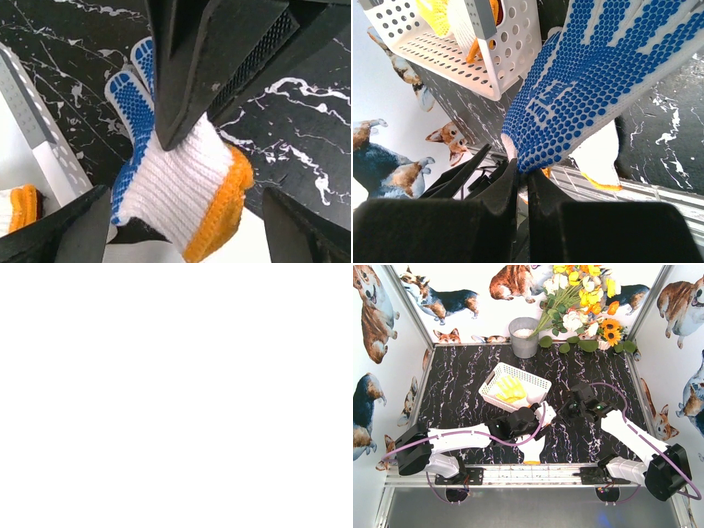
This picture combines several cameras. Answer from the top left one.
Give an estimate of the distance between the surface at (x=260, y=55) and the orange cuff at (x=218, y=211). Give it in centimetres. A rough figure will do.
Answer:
6 centimetres
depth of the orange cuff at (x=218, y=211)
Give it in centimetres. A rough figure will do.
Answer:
13 centimetres
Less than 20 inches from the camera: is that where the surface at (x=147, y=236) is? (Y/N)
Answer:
Y
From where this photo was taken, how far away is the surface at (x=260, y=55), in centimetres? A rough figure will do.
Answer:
11 centimetres
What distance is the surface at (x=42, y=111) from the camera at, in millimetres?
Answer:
286 millimetres
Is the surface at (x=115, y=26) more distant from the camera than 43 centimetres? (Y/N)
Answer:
N
